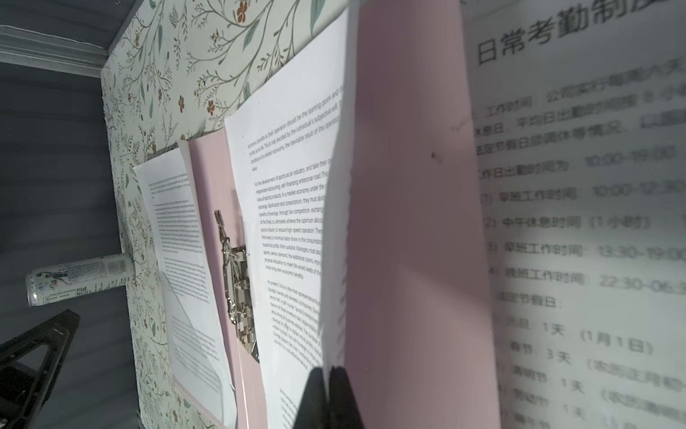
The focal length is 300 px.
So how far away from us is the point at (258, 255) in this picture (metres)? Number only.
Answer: 0.245
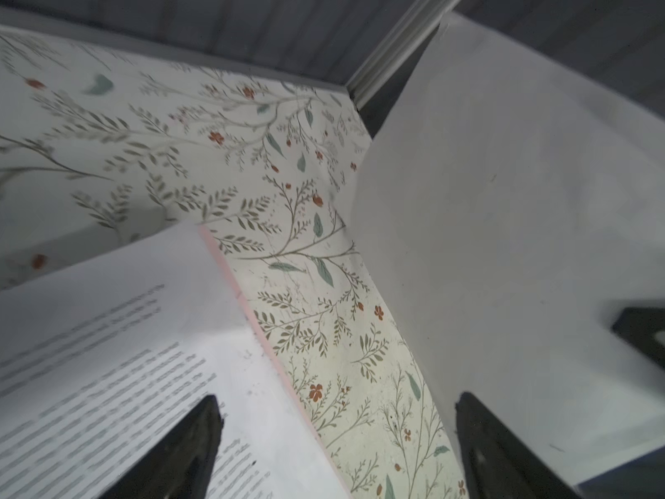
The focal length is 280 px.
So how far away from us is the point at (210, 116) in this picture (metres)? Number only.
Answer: 0.289
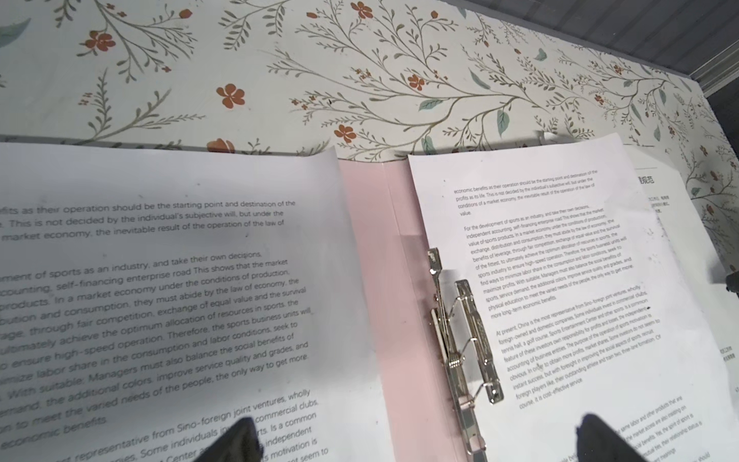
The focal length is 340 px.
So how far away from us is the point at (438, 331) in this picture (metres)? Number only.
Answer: 0.210
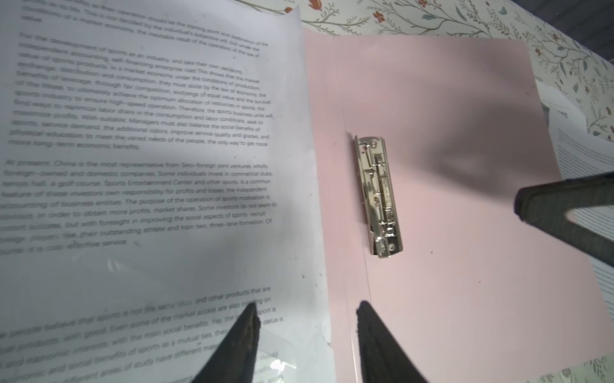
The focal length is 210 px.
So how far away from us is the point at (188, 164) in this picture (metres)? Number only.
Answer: 0.146
